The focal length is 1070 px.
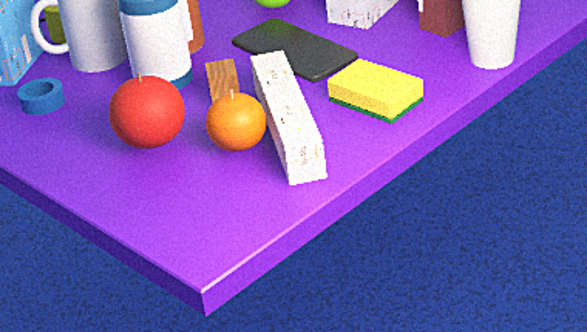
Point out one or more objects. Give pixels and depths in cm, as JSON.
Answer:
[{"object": "box", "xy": [288, 119], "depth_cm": 105.0}]

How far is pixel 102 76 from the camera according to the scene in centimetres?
125.8

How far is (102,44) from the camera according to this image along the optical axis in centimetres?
125.1

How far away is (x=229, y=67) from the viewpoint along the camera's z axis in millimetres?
1163

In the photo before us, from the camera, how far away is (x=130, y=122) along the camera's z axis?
107.3 cm

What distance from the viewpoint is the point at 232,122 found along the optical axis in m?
1.06

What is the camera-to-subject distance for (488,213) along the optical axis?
2.04m

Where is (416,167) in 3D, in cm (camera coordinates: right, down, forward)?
(25.2, 0.3, 219.1)

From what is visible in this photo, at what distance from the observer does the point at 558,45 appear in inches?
48.23

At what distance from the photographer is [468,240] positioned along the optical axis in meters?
1.98
